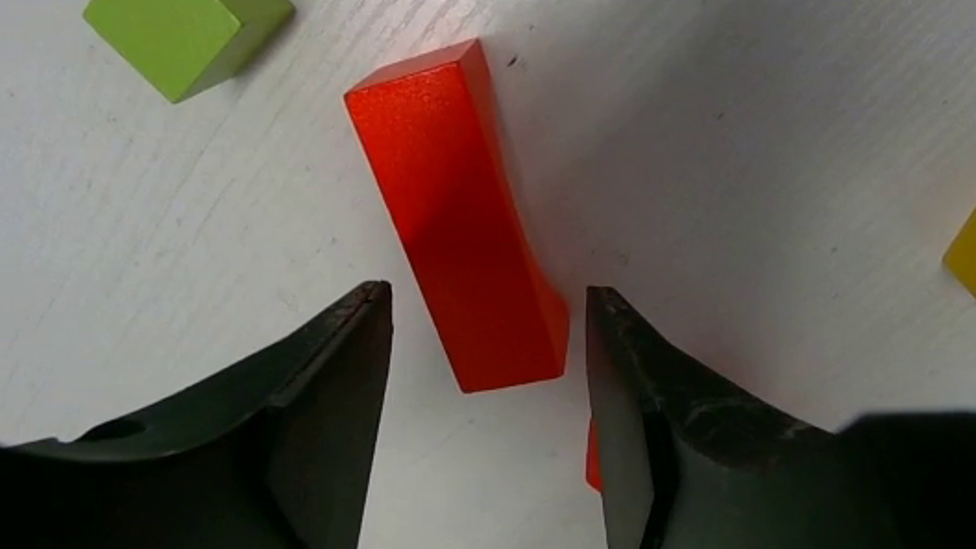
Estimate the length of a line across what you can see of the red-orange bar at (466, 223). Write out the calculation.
True span ≈ 2.6 cm
Edges: (401, 245), (515, 207)
Span in the image = sqrt((515 - 401)^2 + (245 - 207)^2) = 120 px
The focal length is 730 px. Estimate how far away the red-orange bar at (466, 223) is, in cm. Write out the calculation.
Depth = focal length * true span / span in the image = 730 * 2.6 / 120 = 15.8 cm
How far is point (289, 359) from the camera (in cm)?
10.0
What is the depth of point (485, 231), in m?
0.151
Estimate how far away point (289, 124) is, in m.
0.175
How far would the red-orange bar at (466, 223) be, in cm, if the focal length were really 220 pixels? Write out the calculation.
Depth = focal length * true span / span in the image = 220 * 2.6 / 120 = 4.8 cm
